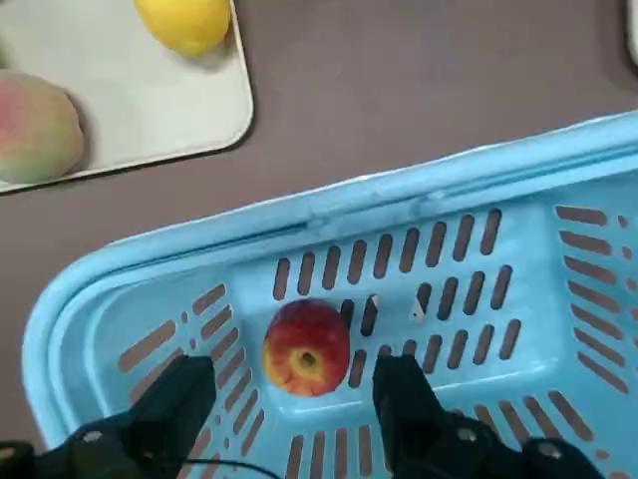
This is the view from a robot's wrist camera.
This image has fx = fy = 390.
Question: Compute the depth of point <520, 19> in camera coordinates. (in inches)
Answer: About 10.9 in from the camera.

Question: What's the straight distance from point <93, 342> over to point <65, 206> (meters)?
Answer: 0.217 m or so.

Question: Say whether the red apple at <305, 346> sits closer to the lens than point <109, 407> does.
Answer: No.

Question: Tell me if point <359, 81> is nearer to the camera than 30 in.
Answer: Yes.

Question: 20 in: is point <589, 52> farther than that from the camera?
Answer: No.

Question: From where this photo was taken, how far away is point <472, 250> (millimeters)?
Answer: Its depth is about 307 mm.

